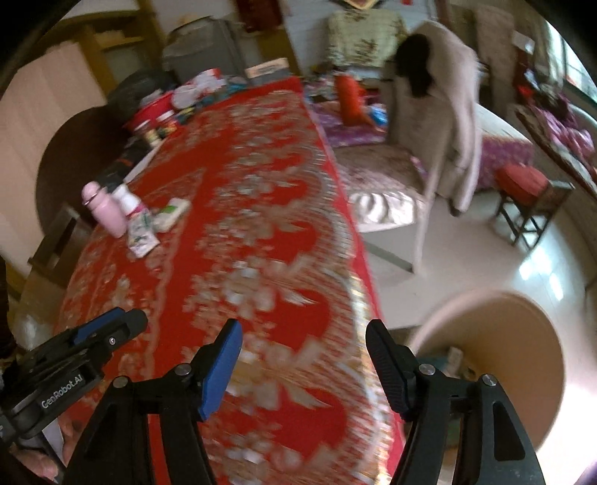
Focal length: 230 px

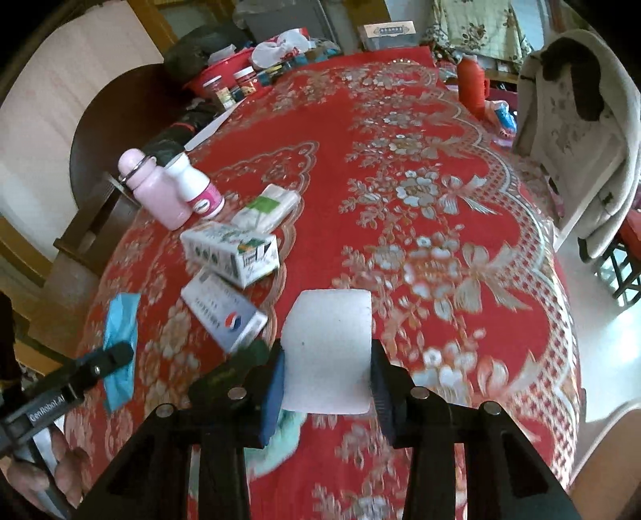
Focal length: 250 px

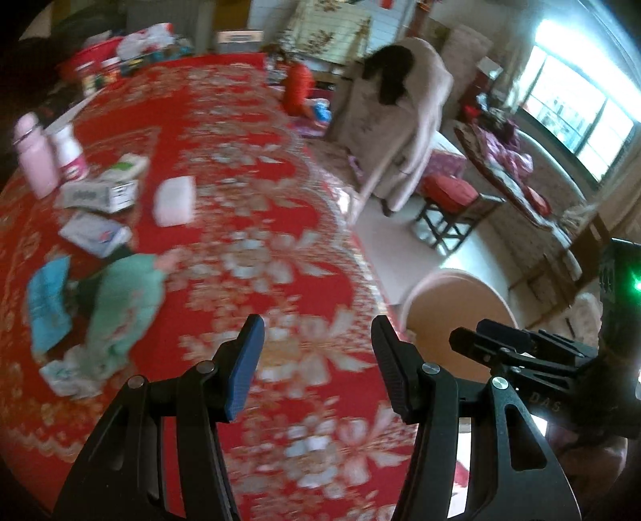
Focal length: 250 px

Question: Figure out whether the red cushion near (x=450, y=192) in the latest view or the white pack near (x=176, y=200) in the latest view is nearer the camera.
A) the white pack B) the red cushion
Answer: A

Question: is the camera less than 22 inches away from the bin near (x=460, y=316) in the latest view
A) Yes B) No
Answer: A

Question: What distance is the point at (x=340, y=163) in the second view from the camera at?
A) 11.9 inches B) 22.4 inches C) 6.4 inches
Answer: A

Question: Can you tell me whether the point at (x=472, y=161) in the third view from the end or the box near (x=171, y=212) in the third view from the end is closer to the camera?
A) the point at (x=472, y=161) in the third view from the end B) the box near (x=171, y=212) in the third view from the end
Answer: B

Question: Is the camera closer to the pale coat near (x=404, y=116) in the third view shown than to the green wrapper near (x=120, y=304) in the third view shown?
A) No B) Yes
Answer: A

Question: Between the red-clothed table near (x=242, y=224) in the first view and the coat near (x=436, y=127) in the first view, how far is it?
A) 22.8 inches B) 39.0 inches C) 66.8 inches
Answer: A

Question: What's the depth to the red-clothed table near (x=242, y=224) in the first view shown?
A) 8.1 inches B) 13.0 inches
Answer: B

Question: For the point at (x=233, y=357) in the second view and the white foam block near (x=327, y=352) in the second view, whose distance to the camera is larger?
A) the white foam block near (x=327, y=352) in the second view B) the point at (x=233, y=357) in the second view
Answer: B

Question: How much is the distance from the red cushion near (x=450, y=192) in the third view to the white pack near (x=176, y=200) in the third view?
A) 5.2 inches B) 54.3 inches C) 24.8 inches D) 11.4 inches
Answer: B

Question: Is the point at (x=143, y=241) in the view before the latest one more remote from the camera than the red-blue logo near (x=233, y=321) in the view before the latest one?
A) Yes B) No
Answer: A

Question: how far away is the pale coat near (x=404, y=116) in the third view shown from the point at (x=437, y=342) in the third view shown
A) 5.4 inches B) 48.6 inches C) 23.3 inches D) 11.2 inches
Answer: C

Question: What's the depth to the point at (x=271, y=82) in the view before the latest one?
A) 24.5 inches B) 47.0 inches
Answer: A

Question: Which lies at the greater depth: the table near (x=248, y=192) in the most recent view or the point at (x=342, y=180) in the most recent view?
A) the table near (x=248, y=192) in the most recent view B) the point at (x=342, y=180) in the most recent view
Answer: B

